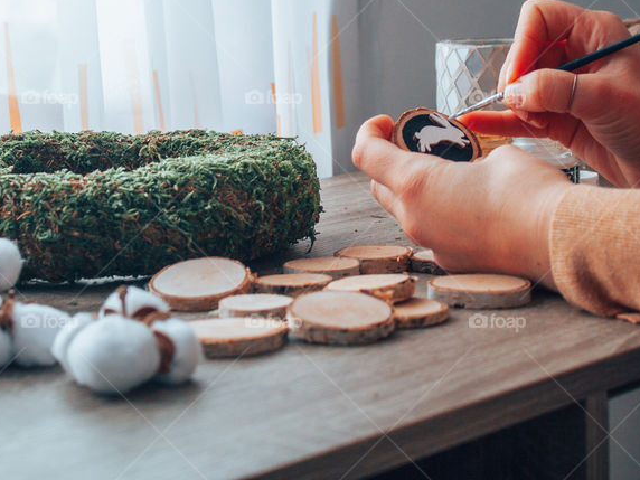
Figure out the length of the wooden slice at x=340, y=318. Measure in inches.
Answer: About 2.0 in.
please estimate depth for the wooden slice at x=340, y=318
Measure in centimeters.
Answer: Somewhere near 61.4 cm.
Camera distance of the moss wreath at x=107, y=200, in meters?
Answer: 0.687 m.
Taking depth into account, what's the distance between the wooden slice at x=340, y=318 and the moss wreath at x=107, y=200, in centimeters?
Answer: Around 15.1 cm, point to point.
